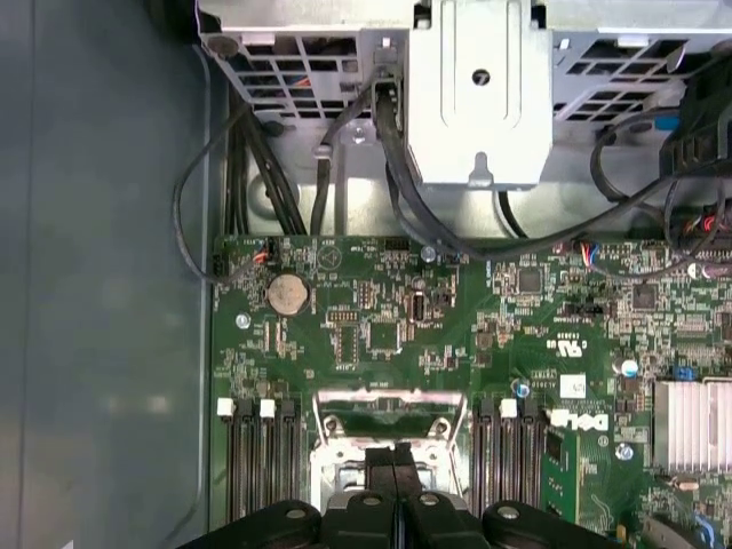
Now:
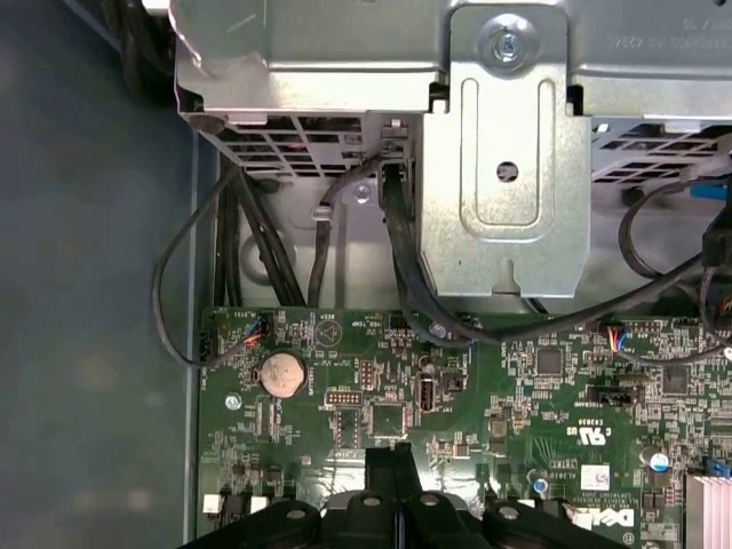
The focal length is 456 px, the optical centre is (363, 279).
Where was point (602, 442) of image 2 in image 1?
[578, 354]
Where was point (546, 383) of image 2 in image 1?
[527, 301]
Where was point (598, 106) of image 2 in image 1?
[559, 22]
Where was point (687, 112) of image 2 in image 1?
[636, 25]
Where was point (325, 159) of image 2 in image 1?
[325, 93]
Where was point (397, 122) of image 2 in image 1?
[387, 42]
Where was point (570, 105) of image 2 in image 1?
[534, 21]
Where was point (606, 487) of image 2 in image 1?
[583, 395]
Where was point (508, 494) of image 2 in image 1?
[494, 400]
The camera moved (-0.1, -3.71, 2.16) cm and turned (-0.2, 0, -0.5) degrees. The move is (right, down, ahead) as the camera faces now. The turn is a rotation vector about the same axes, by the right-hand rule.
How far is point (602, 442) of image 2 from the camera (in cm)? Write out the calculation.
Match in image 1: (578, 354)
Lens distortion: small
Corrected for the turn = (578, 354) rotated by (0.2, 0, 0.5) degrees = (577, 354)
Parallax in y = 354 - 442 = -88 px
Pixels from centre = 354 - 279 = 75 px
Depth = (focal length · move down - pixels from centre · move ahead) / parallax = (456 · (-3.71) - 75 · 2.16) / (-88) = (-1691.76 - 162) / (-88) = -1853.76 / (-88) = 21.1 cm
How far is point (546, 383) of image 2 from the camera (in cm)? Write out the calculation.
Match in image 1: (527, 301)
Lens distortion: small
Corrected for the turn = (527, 301) rotated by (0.2, 0, 0.5) degrees = (527, 301)
Parallax in y = 301 - 383 = -82 px
Pixels from centre = 301 - 279 = 22 px
Depth = (focal length · move down - pixels from centre · move ahead) / parallax = (456 · (-3.71) - 22 · 2.16) / (-82) = (-1691.76 - 47.52) / (-82) = -1739.28 / (-82) = 21.2 cm
